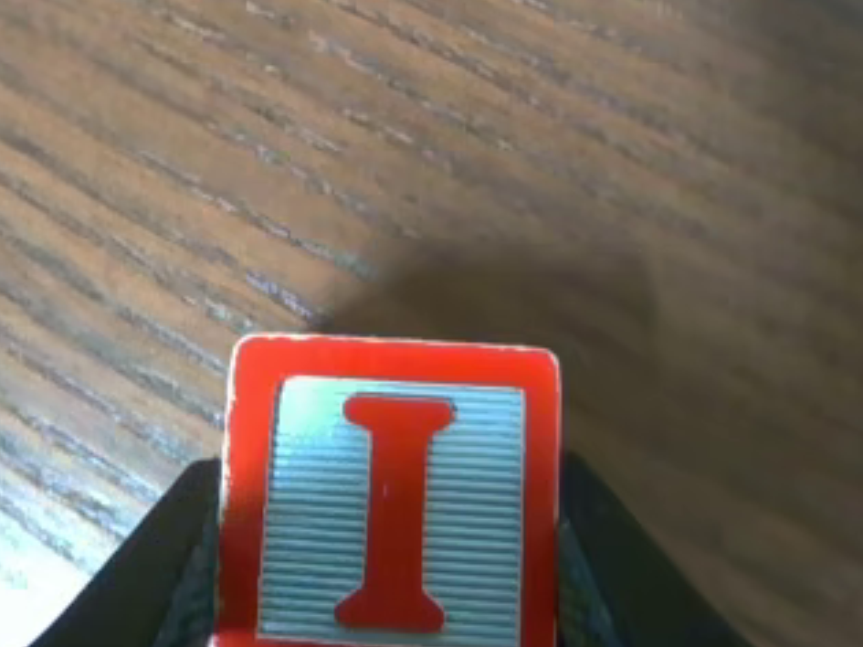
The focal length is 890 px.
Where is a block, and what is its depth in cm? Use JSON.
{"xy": [393, 434], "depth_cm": 7.8}
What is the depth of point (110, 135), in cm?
11.9
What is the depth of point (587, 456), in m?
0.107
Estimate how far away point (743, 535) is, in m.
0.104
